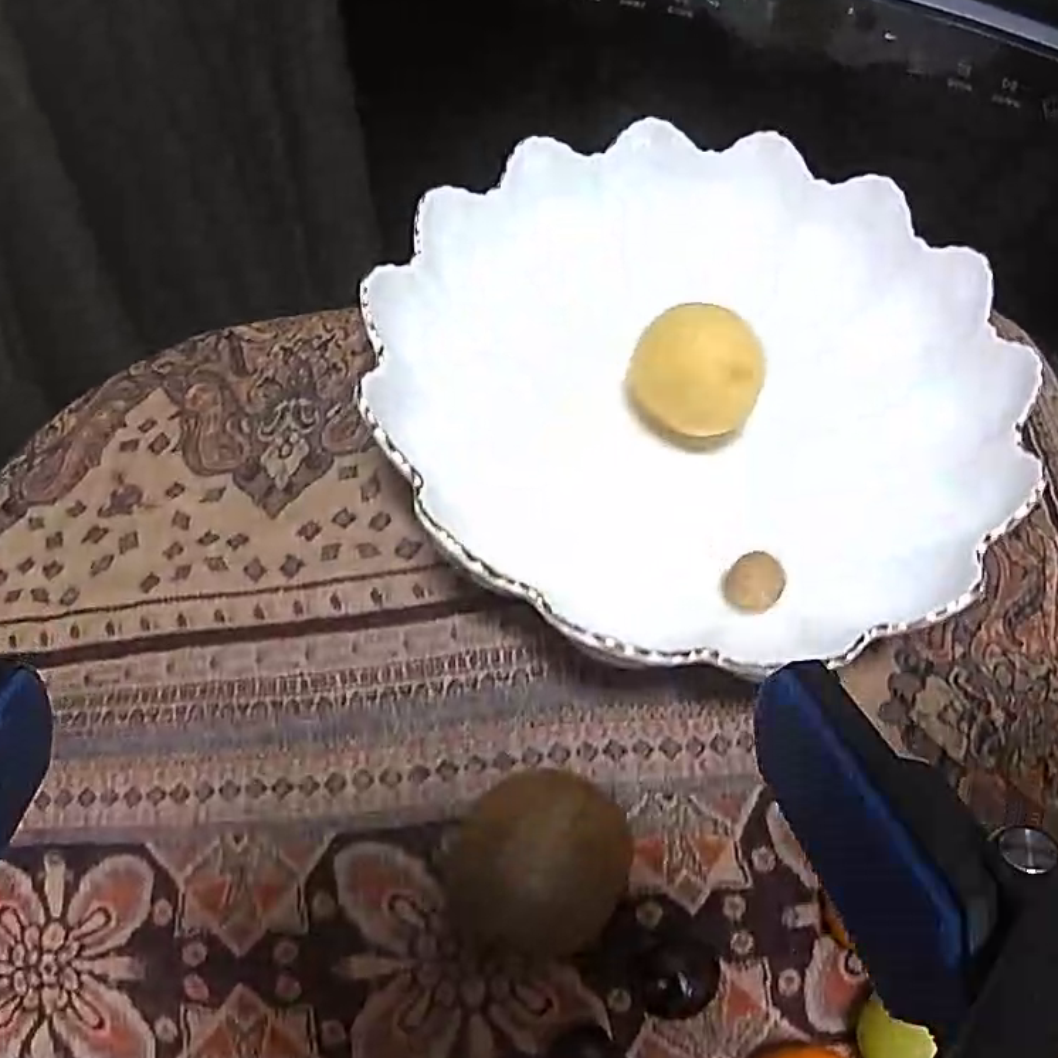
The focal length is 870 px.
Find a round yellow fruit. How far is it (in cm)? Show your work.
Location: (694, 370)
Endpoints: (666, 440), (726, 307)
Size in pixels = √((726 − 666)² + (440 − 307)²) = 146 px
Actual size ≈ 6.1 cm
Distance from the camera = focal length × actual size ÷ size in pixels = 870 × 6.1 ÷ 146 = 36.3 cm
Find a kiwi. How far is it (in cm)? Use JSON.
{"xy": [536, 860], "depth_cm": 23.2}
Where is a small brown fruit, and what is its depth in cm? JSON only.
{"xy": [753, 583], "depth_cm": 29.2}
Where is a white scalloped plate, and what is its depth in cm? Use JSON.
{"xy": [868, 366], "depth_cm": 36.2}
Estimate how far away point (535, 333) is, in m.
0.393
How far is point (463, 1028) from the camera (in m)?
0.235
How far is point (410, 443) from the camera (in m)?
0.320
